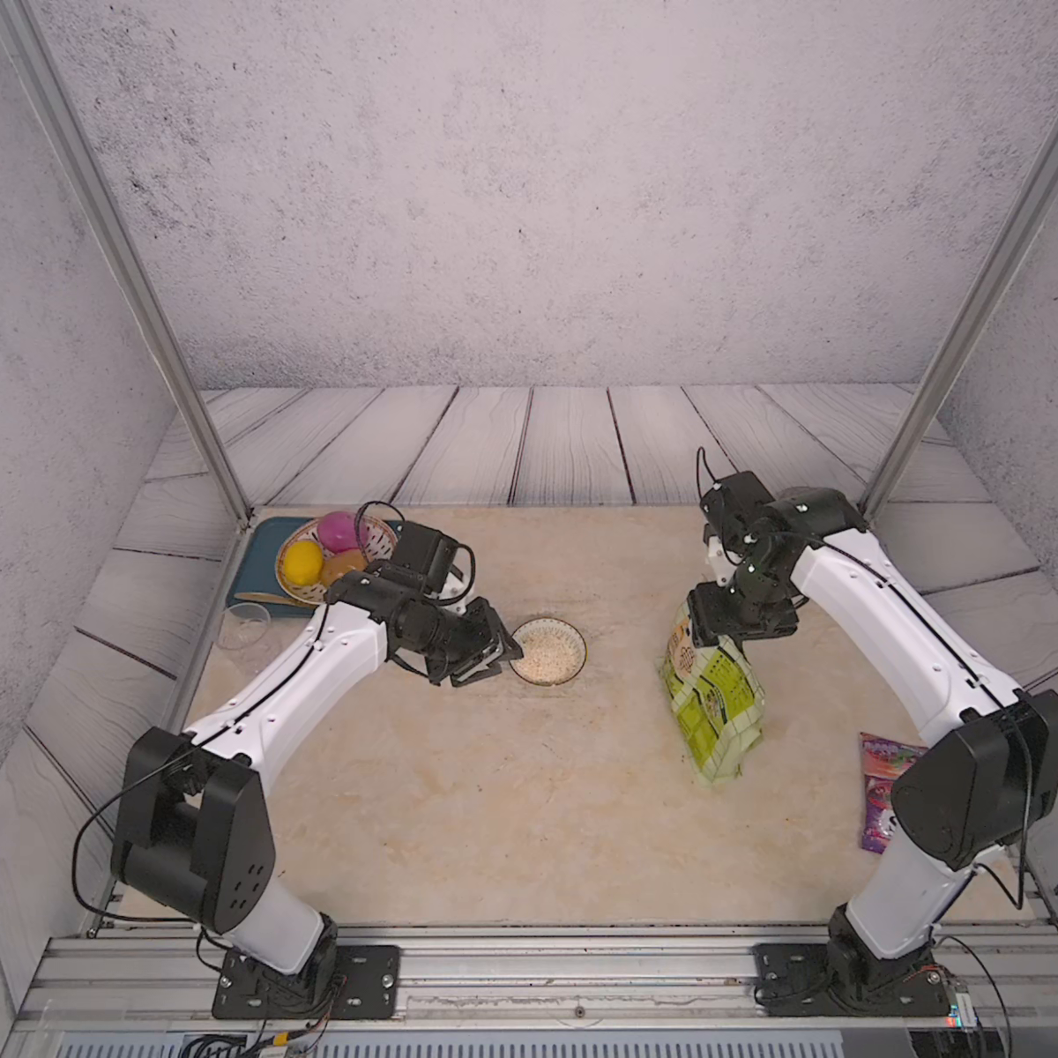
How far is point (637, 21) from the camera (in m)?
0.73
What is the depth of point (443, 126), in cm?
80.3
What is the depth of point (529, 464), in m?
1.20
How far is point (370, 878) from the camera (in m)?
0.83
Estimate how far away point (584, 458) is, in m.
1.18
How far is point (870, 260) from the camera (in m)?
0.92
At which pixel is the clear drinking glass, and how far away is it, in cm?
(240, 625), 103.0 cm
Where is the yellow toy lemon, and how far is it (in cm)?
(303, 559), 109.4 cm
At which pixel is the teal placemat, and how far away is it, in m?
(254, 571), 1.137 m
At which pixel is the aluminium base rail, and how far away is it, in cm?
(450, 980), 75.8 cm
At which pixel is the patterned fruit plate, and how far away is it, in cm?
(380, 530), 116.2 cm
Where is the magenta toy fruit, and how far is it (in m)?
(338, 531), 1.117 m
